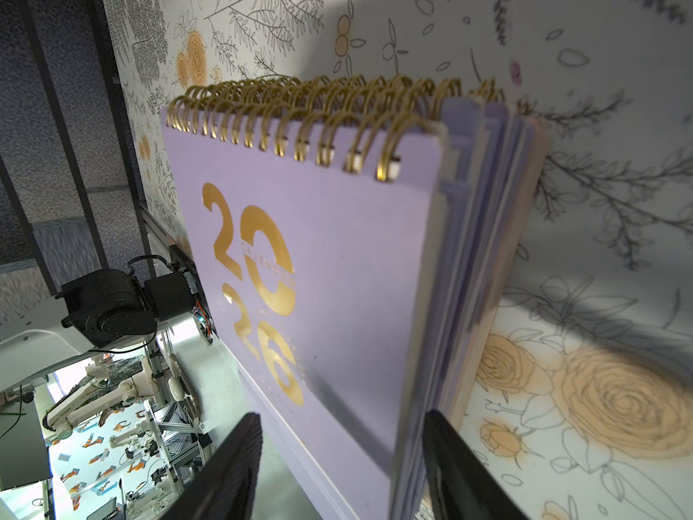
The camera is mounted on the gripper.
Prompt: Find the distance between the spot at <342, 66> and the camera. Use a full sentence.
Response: The range from the camera to the spot at <342, 66> is 15.5cm.

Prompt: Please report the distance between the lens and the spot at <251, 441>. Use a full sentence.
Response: The distance from the camera to the spot at <251, 441> is 8.3cm.

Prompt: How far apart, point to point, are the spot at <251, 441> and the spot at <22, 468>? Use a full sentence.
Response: A string stretched from the spot at <251, 441> to the spot at <22, 468> would measure 109.1cm.

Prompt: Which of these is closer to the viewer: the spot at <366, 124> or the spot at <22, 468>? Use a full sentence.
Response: From the camera's viewpoint, the closer of the spot at <366, 124> and the spot at <22, 468> is the spot at <366, 124>.

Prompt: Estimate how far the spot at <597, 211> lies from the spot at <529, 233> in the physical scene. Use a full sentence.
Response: Measured in 3D, the distance from the spot at <529, 233> to the spot at <597, 211> is 2.0cm.

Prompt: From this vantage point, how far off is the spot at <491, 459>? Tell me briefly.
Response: The camera is separated from the spot at <491, 459> by 15.0cm.

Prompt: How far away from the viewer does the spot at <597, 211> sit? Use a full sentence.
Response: Along the camera's viewing axis, the spot at <597, 211> is 9.7cm out.

